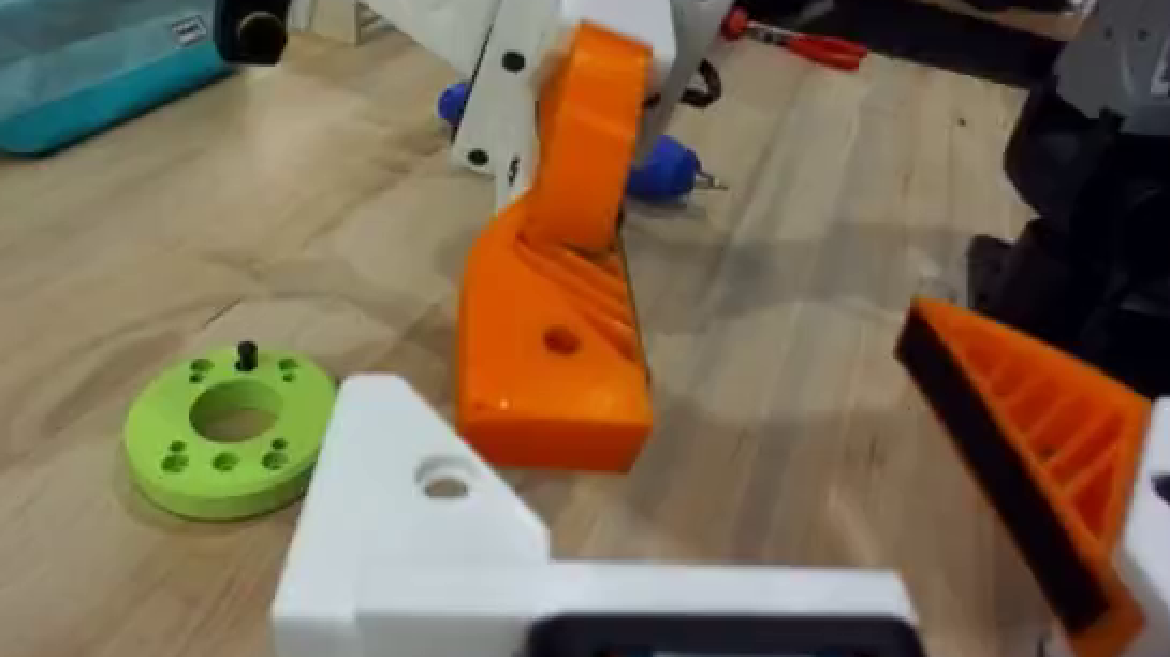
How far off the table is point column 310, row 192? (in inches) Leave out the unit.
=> 0.0
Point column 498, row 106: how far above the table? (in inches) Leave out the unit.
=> 6.9
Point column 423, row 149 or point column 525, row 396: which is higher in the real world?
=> point column 525, row 396
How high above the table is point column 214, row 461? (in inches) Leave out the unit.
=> 0.8
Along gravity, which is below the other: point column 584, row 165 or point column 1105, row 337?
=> point column 1105, row 337
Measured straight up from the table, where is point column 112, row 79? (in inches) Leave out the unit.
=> 1.1
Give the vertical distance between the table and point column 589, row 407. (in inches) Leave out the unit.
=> 7.0
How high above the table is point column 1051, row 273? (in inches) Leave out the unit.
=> 2.8
